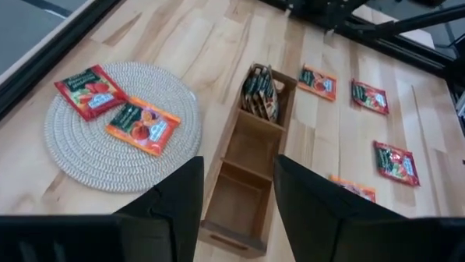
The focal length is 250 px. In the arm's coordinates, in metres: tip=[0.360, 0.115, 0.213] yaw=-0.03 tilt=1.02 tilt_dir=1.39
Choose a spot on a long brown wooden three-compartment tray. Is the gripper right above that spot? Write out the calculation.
Long brown wooden three-compartment tray: at (237, 212)
Spot straight below the gripper: (181, 257)
Gap right in the image ≈ 0.062 m
Gap up in the image ≈ 0.052 m
Image right, in the arm's axes = (cos(yaw), sin(yaw)) = (cos(-0.03), sin(-0.03)) = (1.000, -0.030)
Image up, in the arm's axes = (-sin(yaw), cos(yaw)) = (0.030, 1.000)
Move = gap right × image right + gap up × image up = 0.062 × (1.000, -0.030) + 0.052 × (0.030, 1.000) = (0.064, 0.050) m
Goal = tip + move = (0.360, 0.115) + (0.064, 0.050) = (0.424, 0.165) m
Length of the move = √(0.064² + 0.050²) = 0.081 m
Lined up (within 0.02 m)? 0.081 ≥ 0.02, so no
